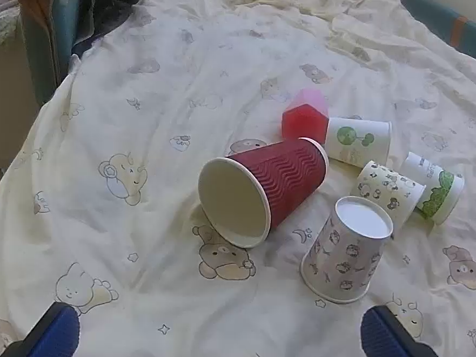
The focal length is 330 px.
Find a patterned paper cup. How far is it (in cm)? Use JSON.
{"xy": [248, 193], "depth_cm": 28.0}
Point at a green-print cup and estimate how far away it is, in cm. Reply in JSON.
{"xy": [356, 141], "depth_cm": 37.8}
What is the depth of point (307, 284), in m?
0.28
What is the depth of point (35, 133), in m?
0.33
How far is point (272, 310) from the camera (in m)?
0.26
